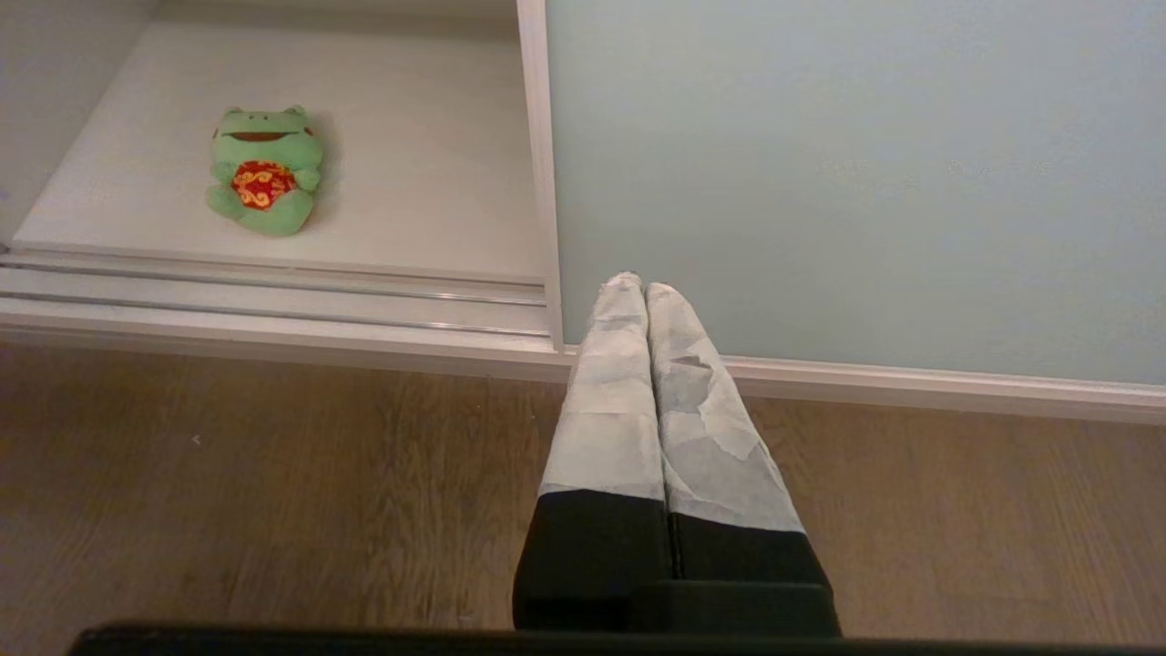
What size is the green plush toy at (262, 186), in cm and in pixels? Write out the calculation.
Real size ≈ 15.3 cm
Opposite edges: (258, 231), (271, 112)
Size in the image = √((271 - 258)² + (231 - 112)²) = 120 px
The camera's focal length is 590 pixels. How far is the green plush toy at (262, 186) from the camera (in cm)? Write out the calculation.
Depth = focal length × real size / size in the image = 590 × 15.3 / 120 = 75.2 cm
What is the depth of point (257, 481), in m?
0.678
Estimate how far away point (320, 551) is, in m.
0.645
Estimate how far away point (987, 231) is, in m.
0.456
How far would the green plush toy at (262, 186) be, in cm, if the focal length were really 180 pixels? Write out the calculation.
Depth = focal length × real size / size in the image = 180 × 15.3 / 120 = 22.9 cm
